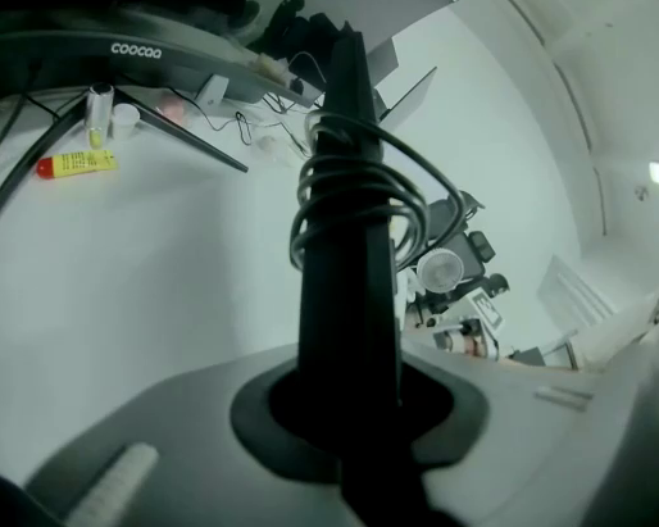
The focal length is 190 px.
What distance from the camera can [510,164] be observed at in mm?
1512

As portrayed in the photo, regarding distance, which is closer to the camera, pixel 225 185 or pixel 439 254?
pixel 225 185

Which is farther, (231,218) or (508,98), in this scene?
(508,98)

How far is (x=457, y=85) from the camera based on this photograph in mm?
1321

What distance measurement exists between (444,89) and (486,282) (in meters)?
2.16

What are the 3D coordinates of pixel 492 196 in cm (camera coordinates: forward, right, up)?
(175.4, 195.6, 76.8)

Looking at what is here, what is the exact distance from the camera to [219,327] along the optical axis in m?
0.16

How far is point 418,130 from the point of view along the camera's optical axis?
1712mm

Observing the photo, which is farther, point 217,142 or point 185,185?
point 217,142

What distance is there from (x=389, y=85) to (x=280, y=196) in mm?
2364

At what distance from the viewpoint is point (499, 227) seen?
6.155 ft

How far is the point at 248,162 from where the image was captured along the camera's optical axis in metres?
0.27

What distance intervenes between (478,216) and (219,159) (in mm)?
2632

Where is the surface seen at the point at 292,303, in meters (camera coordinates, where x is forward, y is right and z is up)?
(0.233, -0.044, -0.048)

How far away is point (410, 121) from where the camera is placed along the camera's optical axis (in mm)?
1692

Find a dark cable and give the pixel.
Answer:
(358, 191)

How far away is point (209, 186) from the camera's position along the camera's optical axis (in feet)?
0.68

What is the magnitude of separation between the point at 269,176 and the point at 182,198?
0.513 ft
